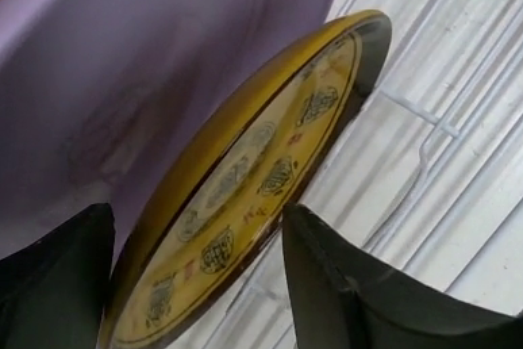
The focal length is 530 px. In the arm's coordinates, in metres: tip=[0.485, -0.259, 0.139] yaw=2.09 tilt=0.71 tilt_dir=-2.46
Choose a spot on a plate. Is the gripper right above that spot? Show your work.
Plate: pixel (296, 133)
Where the gripper would land: (193, 215)
Gap right in the image ≈ 0.030 m
Gap up in the image ≈ 0.012 m
Image right, in the arm's axes = (cos(yaw), sin(yaw)) = (cos(2.09), sin(2.09)) = (-0.496, 0.868)
Image up, in the arm's axes = (-sin(yaw), cos(yaw)) = (-0.868, -0.496)
Move = gap right × image right + gap up × image up = 0.030 × (-0.496, 0.868) + 0.012 × (-0.868, -0.496) = (-0.025, 0.020) m
New position = tip + move = (0.485, -0.259) + (-0.025, 0.020) = (0.460, -0.239) m
Length of the move = √((-0.025)² + 0.020²) = 0.032 m
Lined up (within 0.02 m)? 0.032 ≥ 0.02, so no
